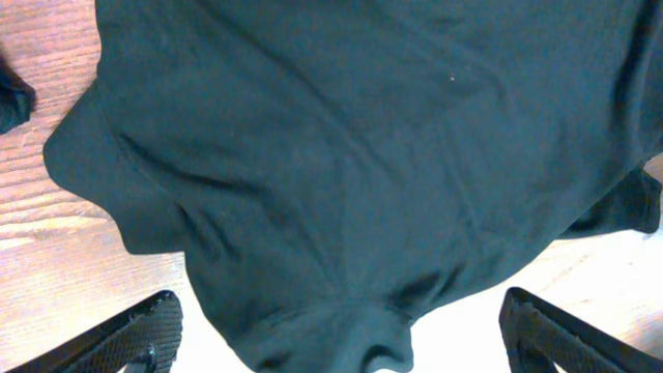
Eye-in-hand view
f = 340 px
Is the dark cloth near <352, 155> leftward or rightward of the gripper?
right
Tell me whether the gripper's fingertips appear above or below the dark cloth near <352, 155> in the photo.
below
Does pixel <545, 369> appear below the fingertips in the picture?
yes
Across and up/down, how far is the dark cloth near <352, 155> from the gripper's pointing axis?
right 1.7 cm, down 4.1 cm
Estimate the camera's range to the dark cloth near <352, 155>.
31.6 cm
